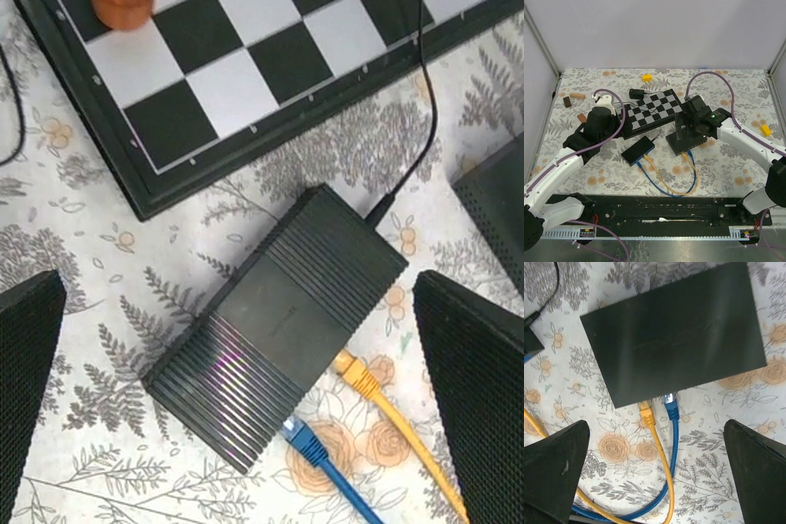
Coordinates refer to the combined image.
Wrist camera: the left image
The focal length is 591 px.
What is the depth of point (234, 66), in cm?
29.7
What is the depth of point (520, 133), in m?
0.375
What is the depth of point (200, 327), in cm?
28.9
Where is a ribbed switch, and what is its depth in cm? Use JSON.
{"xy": [277, 326], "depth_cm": 29.7}
